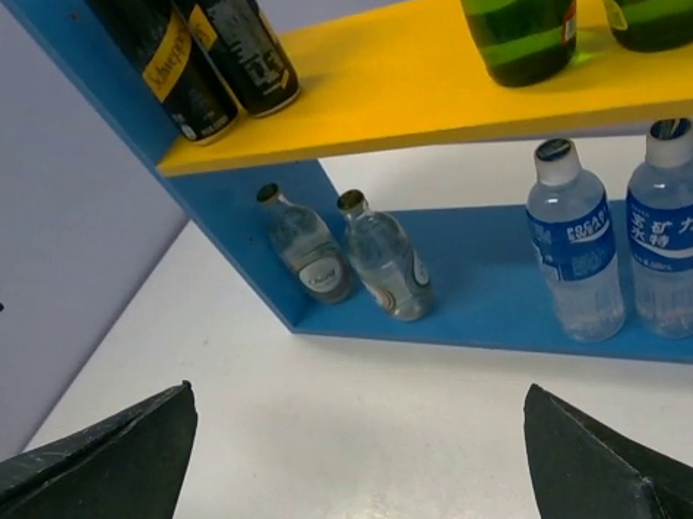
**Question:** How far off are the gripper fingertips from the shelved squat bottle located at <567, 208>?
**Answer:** roughly 32.6 cm

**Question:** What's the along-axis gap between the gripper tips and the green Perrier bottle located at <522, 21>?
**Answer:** roughly 26.6 cm

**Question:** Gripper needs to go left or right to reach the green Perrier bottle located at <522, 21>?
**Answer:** right

